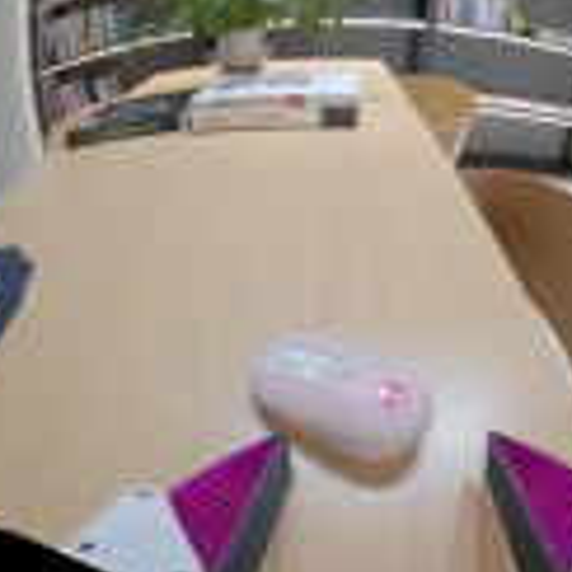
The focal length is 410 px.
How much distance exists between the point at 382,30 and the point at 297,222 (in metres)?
2.00

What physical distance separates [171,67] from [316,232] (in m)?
2.24

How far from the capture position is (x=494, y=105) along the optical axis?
1.76 m

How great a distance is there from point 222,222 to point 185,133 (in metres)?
0.30

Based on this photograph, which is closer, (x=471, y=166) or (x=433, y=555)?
(x=433, y=555)

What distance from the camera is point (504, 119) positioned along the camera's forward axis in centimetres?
206.1

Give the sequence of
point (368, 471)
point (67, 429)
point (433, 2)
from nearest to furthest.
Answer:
point (368, 471)
point (67, 429)
point (433, 2)

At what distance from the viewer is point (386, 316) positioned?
28.4 centimetres

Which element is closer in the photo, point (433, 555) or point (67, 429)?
point (433, 555)

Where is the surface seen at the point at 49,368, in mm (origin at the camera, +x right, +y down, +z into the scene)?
(-186, 61, 270)

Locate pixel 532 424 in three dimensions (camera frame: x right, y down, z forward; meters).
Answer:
(0.142, 0.085, 0.202)

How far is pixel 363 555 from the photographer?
0.537ft

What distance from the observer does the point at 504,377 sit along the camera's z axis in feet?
0.76

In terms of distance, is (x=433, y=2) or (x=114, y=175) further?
(x=433, y=2)

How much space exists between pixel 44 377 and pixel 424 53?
201.0 centimetres

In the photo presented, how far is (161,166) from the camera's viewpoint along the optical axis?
52.0cm

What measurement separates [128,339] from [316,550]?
194 millimetres

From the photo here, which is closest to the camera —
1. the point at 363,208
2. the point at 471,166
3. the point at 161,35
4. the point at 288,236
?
the point at 288,236

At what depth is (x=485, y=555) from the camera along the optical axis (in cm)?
15.1

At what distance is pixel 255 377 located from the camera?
0.751 feet

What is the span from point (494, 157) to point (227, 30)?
81.23 inches

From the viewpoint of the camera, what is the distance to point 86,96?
202.7cm

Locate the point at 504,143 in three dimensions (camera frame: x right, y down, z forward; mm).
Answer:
(1301, -896, 2156)
